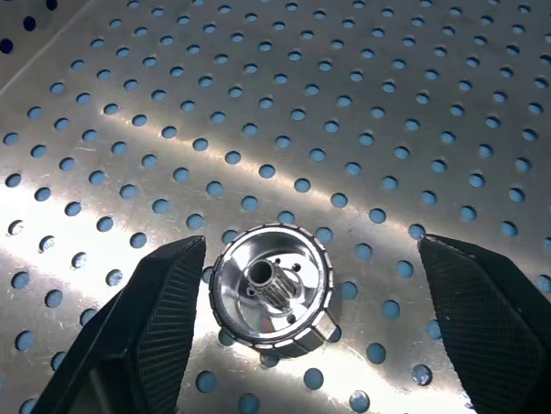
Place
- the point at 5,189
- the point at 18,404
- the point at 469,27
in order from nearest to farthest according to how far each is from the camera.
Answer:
the point at 18,404
the point at 5,189
the point at 469,27

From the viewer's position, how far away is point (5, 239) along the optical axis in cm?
14.6

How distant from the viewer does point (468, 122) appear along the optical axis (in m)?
0.168

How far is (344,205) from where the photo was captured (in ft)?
0.498

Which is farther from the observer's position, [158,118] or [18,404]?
[158,118]

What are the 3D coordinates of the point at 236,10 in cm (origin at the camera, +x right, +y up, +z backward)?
(-2.1, 10.9, -19.8)

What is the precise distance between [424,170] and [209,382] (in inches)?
4.74

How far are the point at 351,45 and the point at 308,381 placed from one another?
160 millimetres

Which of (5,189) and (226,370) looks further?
(5,189)

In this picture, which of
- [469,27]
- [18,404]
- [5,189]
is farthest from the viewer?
[469,27]

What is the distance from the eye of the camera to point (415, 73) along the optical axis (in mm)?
180

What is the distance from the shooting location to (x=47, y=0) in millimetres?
179

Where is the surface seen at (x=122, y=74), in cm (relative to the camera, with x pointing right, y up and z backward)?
(-7.7, 6.7, -18.0)

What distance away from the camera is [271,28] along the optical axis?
0.192 m

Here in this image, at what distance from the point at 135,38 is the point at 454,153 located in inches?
6.68

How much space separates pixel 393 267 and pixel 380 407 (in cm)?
4.9

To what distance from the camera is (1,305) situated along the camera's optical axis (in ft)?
0.444

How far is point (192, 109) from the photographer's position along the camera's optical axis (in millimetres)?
171

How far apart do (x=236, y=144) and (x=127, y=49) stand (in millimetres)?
84

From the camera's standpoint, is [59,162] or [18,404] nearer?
[18,404]

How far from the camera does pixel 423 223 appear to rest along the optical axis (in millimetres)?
148

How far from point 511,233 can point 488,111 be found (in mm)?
61

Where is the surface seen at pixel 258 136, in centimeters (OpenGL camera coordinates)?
(-0.8, 3.2, -16.5)
